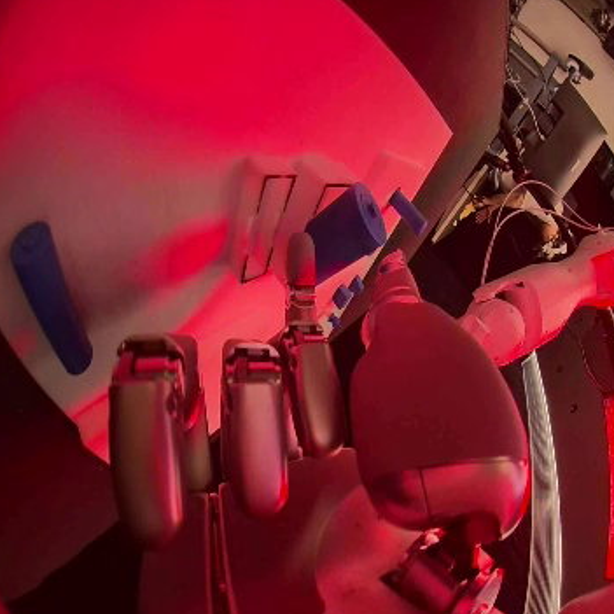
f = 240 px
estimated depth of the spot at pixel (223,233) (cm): 11
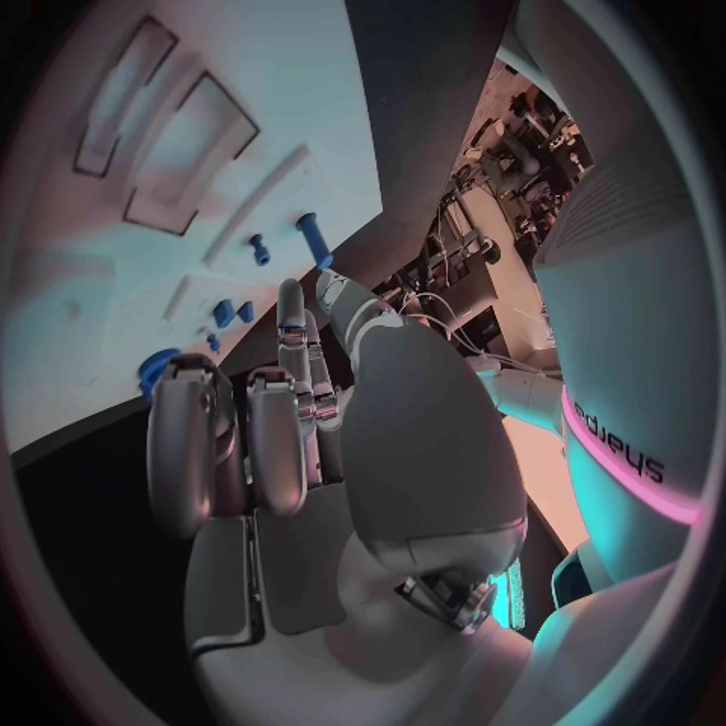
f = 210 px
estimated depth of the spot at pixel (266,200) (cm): 12
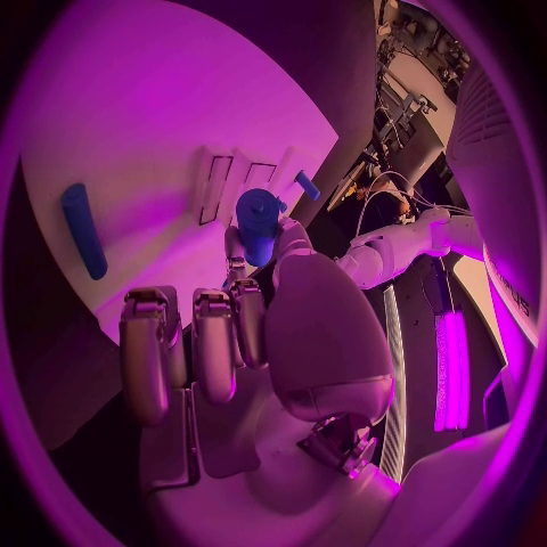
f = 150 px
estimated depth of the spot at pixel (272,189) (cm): 19
